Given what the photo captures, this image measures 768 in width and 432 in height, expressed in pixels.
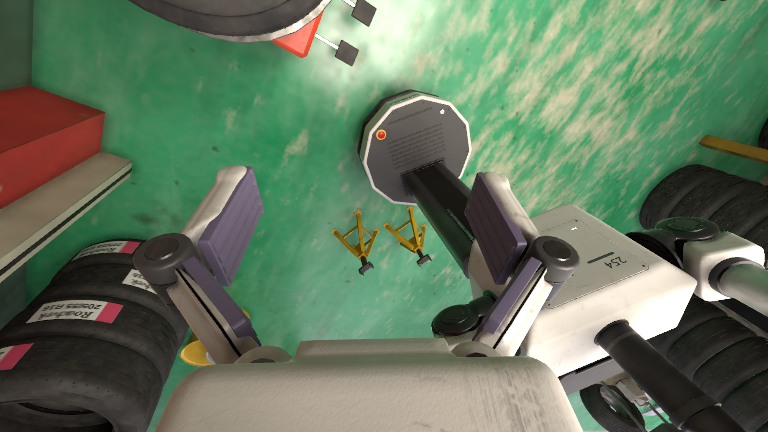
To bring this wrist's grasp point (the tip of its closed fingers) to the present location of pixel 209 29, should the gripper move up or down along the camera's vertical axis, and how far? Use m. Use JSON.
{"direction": "up", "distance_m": 0.347}

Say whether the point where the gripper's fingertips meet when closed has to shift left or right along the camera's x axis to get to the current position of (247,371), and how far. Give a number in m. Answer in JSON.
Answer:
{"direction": "left", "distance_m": 0.016}

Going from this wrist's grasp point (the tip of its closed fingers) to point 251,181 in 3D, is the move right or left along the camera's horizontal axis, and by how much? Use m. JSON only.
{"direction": "left", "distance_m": 0.047}

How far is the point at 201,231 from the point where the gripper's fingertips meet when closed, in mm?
68

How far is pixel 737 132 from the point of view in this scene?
226.9 cm

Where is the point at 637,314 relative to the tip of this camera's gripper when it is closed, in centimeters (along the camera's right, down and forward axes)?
(45.8, 18.7, 38.6)

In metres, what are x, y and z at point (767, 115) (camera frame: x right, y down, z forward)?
(2.938, -0.770, 2.250)

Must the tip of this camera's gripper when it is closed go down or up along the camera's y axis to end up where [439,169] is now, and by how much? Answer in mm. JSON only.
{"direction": "up", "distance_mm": 213}

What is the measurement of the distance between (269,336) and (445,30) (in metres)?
2.286

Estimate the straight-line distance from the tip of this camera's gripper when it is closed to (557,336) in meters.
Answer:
0.526

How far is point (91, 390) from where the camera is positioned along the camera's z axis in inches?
39.60

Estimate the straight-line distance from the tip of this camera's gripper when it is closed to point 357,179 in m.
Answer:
1.605

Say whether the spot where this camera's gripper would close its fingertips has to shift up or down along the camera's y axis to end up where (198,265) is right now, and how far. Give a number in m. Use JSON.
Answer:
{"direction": "down", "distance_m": 0.026}

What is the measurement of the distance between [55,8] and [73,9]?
0.055 m

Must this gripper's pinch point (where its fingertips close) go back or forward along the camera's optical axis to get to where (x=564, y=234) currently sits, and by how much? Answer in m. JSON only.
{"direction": "forward", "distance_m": 0.500}

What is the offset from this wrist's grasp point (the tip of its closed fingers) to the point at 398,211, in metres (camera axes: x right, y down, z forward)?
(0.102, -0.017, 1.769)

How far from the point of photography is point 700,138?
7.244ft

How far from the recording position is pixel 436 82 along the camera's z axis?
5.064 ft

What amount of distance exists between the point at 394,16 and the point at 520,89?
822 millimetres

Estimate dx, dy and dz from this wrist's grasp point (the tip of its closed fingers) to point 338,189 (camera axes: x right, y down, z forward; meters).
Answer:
(-0.260, -0.144, 1.590)
